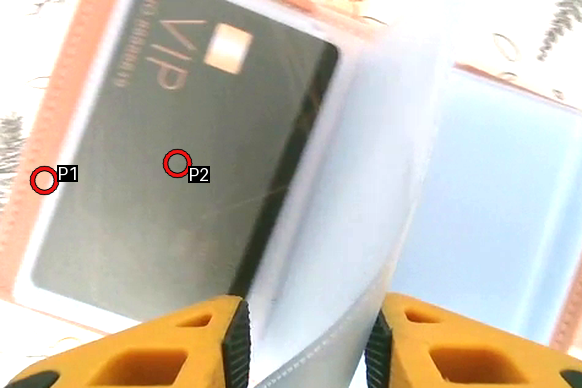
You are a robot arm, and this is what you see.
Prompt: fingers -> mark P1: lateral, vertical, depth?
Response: Left 69 mm, up 8 mm and forward 39 mm

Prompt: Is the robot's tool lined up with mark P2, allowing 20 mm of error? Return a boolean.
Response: False

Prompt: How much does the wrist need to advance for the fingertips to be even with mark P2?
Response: 40 mm

